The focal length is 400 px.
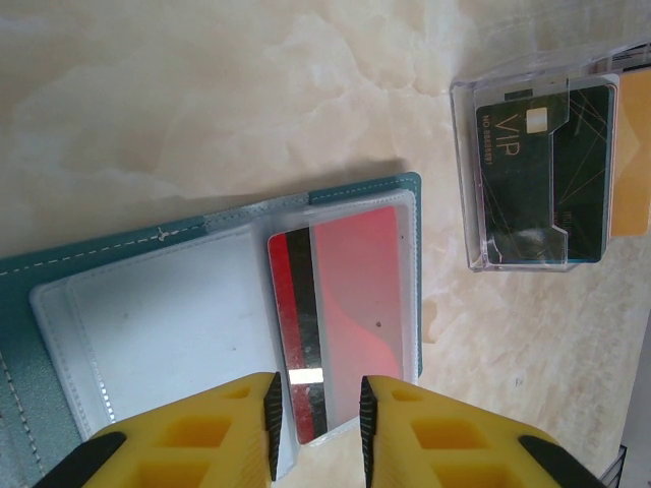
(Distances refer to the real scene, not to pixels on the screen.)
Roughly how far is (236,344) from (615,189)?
0.670 feet

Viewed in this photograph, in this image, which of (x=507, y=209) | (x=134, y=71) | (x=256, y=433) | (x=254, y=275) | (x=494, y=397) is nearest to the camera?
(x=256, y=433)

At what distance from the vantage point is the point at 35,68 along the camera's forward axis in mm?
93

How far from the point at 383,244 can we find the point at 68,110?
0.359 feet

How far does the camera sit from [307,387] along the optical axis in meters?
0.149

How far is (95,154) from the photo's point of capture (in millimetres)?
103

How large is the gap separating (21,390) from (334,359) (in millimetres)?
97

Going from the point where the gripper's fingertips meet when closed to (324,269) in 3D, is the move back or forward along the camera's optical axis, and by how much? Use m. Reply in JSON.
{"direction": "forward", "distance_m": 0.049}

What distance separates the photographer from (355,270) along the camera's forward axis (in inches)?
5.91

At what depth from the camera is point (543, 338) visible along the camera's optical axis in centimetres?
33.0

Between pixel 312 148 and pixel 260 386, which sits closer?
pixel 260 386

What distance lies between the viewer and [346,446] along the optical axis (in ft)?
0.621

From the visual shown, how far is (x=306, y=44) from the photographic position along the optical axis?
0.454 ft

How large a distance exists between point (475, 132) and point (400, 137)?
0.160 feet

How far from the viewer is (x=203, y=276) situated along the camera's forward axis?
0.117m

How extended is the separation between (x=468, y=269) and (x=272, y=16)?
6.74 inches

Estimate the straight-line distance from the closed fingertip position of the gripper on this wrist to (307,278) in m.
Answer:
0.052

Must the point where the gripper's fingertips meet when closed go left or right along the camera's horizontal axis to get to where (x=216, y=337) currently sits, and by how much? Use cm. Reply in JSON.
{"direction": "left", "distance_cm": 3.2}

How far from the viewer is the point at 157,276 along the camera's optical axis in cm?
10.9

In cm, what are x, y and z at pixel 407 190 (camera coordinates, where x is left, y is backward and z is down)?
(-3.6, -16.1, -2.3)

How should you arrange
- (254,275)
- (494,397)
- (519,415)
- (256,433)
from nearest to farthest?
(256,433) < (254,275) < (494,397) < (519,415)

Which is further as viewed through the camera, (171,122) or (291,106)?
(291,106)

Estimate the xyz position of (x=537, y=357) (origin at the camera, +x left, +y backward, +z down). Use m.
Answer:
(-0.181, -0.329, 0.091)

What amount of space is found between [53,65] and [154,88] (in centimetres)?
2.4

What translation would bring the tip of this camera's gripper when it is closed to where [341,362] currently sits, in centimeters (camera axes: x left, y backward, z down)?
(-0.8, -6.2, 1.0)

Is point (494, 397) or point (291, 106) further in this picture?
point (494, 397)

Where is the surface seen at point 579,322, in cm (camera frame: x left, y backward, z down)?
(-25.3, -38.4, 7.3)
